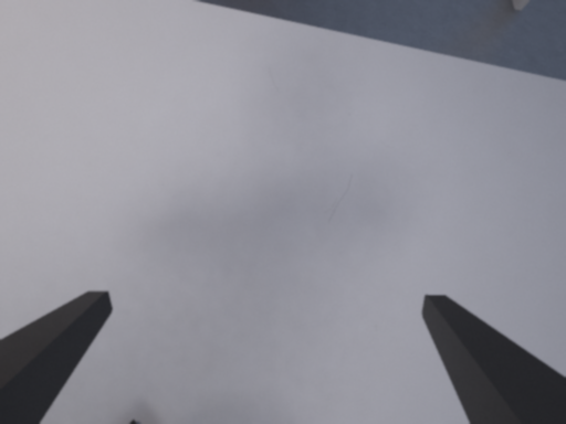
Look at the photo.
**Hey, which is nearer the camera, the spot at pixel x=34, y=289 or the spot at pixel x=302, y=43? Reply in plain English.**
Pretty sure it's the spot at pixel x=34, y=289.

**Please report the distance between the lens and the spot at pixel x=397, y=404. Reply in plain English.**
Approximately 20.7 centimetres.

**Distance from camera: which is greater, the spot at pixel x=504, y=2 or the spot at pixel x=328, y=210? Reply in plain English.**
The spot at pixel x=504, y=2 is further.

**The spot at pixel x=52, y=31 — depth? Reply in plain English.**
The camera is 25.8 centimetres from the spot at pixel x=52, y=31.

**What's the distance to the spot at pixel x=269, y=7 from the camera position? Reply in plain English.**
About 123.0 centimetres.

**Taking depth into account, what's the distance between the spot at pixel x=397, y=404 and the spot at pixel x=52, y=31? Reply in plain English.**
Estimated: 35.5 centimetres.

